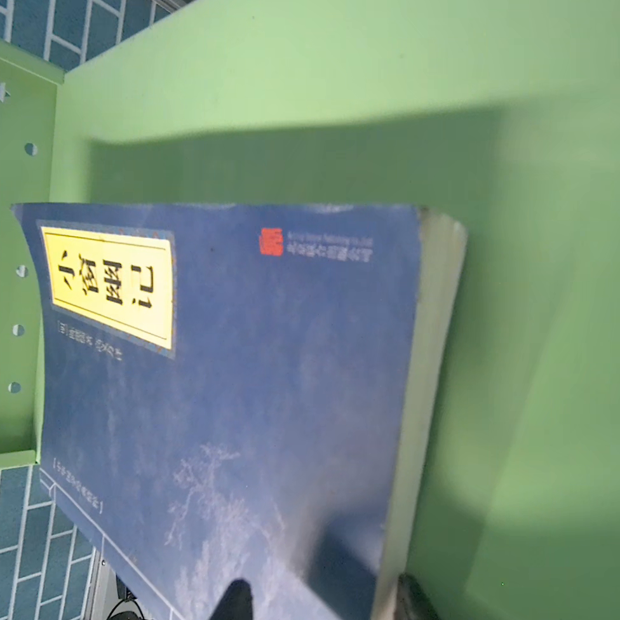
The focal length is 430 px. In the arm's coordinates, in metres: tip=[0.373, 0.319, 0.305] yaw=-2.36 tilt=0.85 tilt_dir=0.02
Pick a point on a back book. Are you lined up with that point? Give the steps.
Back book: at (244, 331)
Where the gripper would land if lowered vertically: (311, 601)
Gap right in the picture ≈ -0.016 m
Gap up in the picture ≈ 0.057 m
Picture right, in the arm's axes = (cos(yaw), sin(yaw)) = (cos(-2.36), sin(-2.36)) = (-0.710, -0.704)
Picture up, in the arm's axes = (-sin(yaw), cos(yaw)) = (0.704, -0.710)
Move = gap right * picture right + gap up * picture up = -0.016 * (-0.710, -0.704) + 0.057 * (0.704, -0.710) = (0.051, -0.029) m
Goal = tip + move = (0.373, 0.319) + (0.051, -0.029) = (0.424, 0.290) m
Length of the move = sqrt(0.051^2 + (-0.029)^2) = 0.059 m
Lined up (within 0.02 m)? 0.059 >= 0.02, so no
